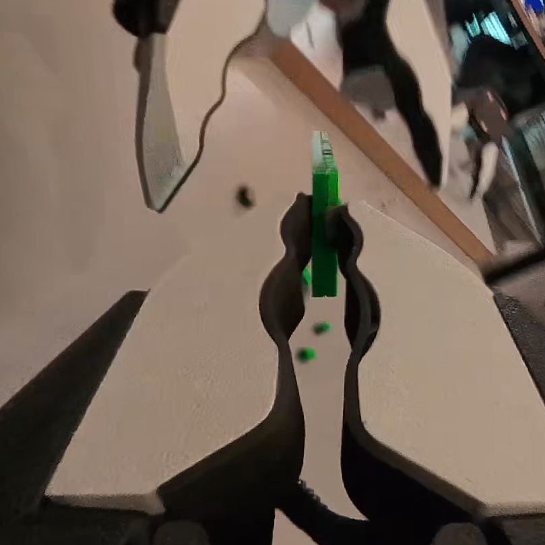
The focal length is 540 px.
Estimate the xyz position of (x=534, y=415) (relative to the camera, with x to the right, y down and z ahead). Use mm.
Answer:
(36, 19, 71)

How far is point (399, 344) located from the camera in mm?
84

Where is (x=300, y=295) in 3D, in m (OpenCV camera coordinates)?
(0.006, 0.004, 0.103)

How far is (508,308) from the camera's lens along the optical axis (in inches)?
3.49

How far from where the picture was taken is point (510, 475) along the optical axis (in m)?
0.065

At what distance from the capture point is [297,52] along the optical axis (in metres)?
0.558

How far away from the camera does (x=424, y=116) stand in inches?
9.04

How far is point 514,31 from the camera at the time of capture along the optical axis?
3.012 meters

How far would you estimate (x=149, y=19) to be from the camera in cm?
17.4

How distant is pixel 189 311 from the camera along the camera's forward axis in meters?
0.093

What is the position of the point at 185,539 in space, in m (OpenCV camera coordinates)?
(-0.009, 0.028, 0.061)

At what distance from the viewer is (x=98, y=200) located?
322 mm
